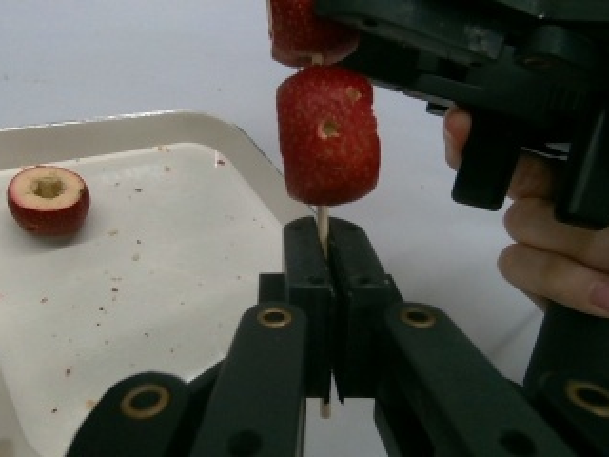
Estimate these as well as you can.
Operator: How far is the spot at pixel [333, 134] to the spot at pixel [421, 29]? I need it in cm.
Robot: 2.9 centimetres
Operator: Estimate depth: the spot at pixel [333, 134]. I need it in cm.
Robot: 7.5 centimetres
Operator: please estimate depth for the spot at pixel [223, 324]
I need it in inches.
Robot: 6.6 inches
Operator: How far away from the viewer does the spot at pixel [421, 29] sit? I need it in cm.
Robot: 8.2 centimetres
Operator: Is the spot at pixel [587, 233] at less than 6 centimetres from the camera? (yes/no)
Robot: no
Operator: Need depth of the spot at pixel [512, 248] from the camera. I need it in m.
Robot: 0.144 metres
